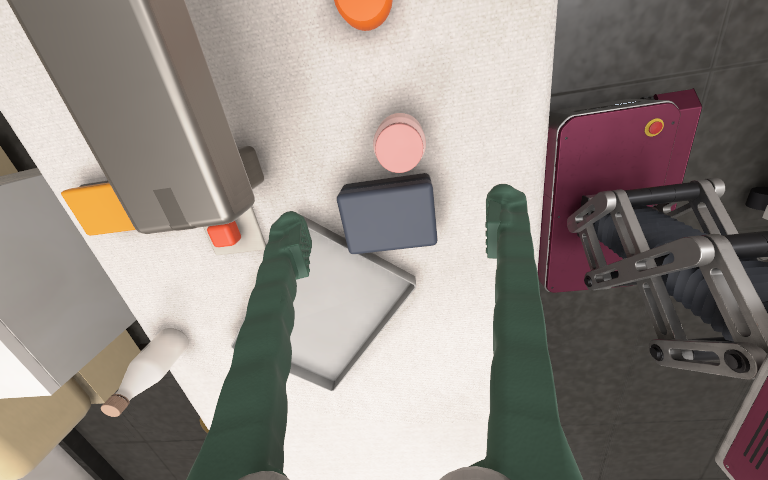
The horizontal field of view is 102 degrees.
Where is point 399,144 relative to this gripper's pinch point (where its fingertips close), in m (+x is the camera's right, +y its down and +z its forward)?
(0.013, -0.105, 0.207)

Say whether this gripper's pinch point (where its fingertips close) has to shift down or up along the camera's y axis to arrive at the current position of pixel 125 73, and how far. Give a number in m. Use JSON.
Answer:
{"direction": "up", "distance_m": 0.132}

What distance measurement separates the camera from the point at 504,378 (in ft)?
0.212

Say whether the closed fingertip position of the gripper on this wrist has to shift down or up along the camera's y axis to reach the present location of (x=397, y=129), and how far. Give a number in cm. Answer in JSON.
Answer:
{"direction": "up", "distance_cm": 12.1}

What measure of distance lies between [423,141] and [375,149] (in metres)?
0.065

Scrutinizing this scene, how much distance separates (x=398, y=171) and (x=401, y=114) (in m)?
0.087

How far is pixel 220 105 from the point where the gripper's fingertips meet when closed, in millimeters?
274

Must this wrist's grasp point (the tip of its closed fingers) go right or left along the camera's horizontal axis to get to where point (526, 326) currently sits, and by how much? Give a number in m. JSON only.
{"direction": "right", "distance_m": 0.029}

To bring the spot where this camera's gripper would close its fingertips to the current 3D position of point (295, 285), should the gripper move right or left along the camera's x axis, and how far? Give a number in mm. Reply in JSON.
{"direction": "left", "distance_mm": 44}

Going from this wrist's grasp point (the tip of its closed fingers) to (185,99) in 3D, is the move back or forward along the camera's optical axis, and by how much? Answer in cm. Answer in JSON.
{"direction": "forward", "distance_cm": 10.9}

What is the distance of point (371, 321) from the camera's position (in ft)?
2.044

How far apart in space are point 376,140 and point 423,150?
6.7cm

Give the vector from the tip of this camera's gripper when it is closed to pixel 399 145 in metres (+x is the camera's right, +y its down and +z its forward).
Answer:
(0.013, -0.104, 0.208)

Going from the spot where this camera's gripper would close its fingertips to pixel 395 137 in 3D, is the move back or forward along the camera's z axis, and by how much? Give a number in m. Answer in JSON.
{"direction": "forward", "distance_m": 0.204}

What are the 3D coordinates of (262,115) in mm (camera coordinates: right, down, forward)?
(-180, -185, 460)

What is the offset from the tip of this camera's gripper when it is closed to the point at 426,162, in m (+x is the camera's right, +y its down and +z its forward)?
(0.059, -0.107, 0.304)

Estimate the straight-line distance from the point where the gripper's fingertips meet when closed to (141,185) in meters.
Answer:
0.294

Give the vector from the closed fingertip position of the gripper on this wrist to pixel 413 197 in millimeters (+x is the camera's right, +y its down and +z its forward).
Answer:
(35, -48, 263)

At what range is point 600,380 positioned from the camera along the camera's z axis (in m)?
1.685

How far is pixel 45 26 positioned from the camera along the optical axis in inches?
10.11
